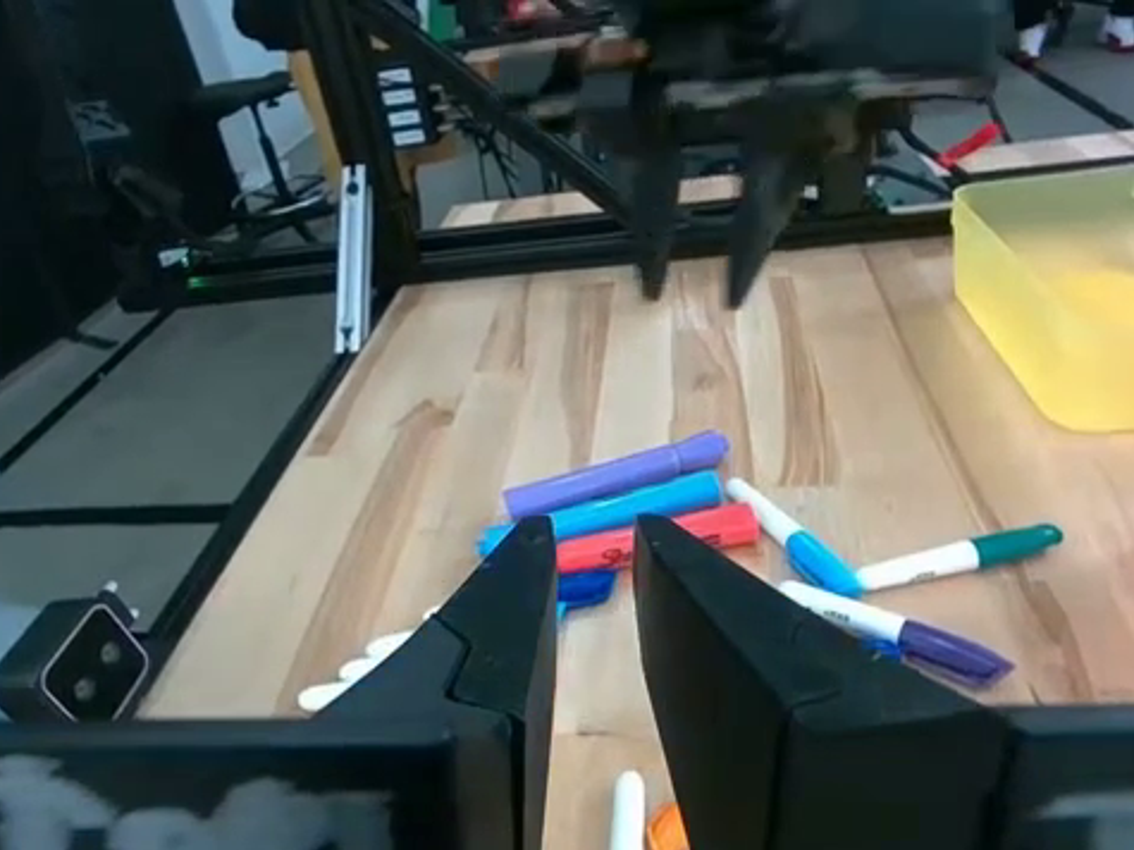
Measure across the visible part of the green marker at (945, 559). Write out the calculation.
Physical span ≈ 8.8 cm
Opposite edges: (858, 579), (1061, 534)
Span in pixels = sqrt((1061 - 858)^2 + (579 - 534)^2) = 208 px
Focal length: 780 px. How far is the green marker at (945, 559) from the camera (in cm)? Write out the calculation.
Depth = focal length * physical span / span in pixels = 780 * 8.8 / 208 = 33.0 cm
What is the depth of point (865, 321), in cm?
50.2
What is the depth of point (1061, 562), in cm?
32.3
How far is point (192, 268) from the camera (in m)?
0.733
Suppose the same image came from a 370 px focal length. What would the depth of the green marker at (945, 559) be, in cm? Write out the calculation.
Depth = focal length * physical span / span in pixels = 370 * 8.8 / 208 = 15.7 cm
